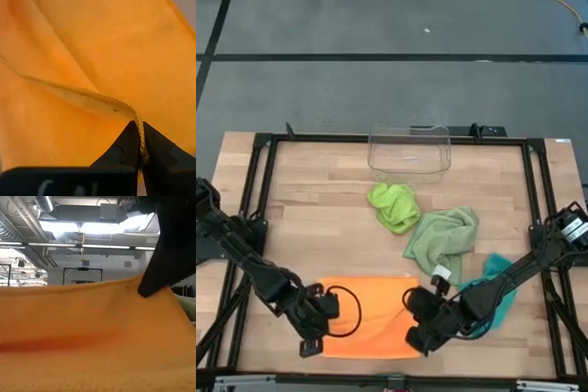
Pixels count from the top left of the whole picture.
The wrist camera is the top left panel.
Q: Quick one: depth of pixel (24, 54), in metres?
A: Pixel (24, 54) sits about 0.216 metres away.
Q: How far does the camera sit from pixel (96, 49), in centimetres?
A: Depth: 19.3 centimetres.
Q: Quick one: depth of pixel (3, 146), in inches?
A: Maybe 7.5 inches.
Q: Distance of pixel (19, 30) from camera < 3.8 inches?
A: Nope.
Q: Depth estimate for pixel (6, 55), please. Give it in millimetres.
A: Pixel (6, 55) sits about 222 millimetres away.
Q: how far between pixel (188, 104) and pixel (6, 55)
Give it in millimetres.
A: My estimate is 207 millimetres.
